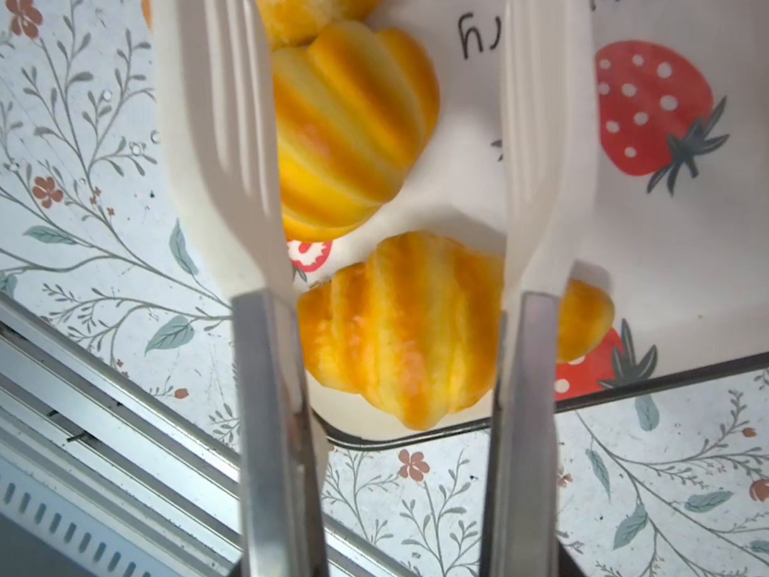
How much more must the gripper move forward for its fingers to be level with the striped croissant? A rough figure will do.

That'd be 10 cm.

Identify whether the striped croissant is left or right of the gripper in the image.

Left, as far as I can tell.

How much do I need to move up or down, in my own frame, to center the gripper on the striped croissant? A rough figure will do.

Nudge it 7 cm up.

